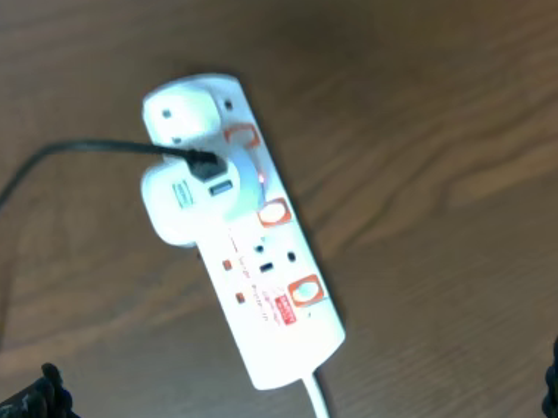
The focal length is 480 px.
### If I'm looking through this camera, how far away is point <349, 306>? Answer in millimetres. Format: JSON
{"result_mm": 324}

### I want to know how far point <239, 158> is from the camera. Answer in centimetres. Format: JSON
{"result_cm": 28.4}

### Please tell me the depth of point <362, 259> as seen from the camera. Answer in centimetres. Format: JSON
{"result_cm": 32.9}

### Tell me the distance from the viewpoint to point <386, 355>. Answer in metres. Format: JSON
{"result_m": 0.318}

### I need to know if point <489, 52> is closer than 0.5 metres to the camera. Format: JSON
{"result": true}

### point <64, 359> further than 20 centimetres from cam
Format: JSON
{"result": true}

